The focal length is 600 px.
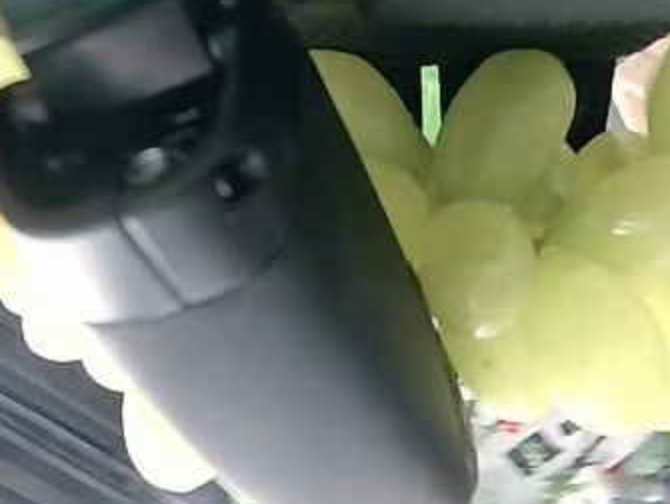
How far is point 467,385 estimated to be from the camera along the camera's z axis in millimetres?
98

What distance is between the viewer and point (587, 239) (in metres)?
0.100

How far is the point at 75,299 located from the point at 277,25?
3.1 cm

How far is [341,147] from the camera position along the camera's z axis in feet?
0.206

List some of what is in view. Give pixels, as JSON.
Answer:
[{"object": "grapes", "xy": [621, 231]}]

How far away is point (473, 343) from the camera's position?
0.094 meters

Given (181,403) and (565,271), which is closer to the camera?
(181,403)

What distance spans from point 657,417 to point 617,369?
0.044 ft

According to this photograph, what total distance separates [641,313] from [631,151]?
32 millimetres

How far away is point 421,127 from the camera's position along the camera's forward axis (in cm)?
11.3

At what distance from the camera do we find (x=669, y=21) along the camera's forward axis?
0.072m

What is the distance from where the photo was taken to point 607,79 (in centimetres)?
10.9

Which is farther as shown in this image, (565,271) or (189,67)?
(565,271)

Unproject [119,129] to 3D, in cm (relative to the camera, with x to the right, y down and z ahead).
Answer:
(-1.9, -1.1, 5.5)

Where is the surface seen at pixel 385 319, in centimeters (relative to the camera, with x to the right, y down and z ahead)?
(0.6, 0.7, 6.8)

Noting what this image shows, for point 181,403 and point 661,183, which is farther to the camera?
point 661,183

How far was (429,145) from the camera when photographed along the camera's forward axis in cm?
11.0

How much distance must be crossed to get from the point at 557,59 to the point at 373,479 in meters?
0.072
